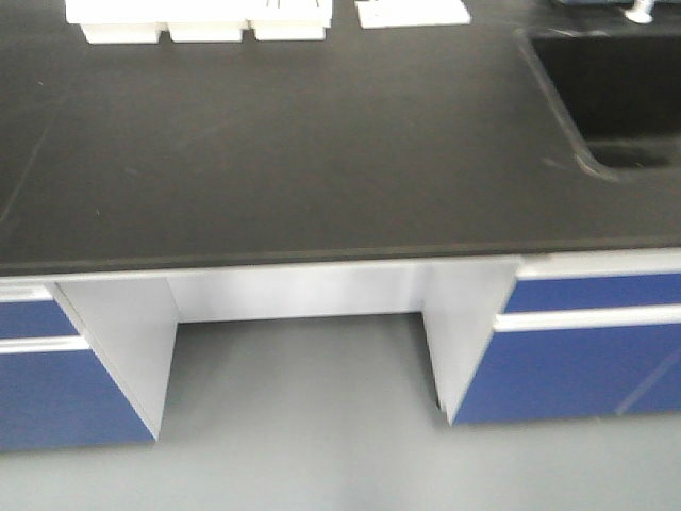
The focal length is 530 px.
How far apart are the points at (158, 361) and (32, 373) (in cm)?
32.4
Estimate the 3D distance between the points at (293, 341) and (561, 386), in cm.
71.0
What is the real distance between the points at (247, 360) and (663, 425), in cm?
105.1
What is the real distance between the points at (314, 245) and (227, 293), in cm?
70.6
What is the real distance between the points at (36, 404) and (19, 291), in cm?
38.4
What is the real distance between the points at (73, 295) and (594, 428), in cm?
119.3
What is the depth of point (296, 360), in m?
1.439
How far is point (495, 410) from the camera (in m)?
1.135
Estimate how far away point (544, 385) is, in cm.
105.4
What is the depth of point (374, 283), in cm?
134.4
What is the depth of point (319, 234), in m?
0.701
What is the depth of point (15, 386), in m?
0.932
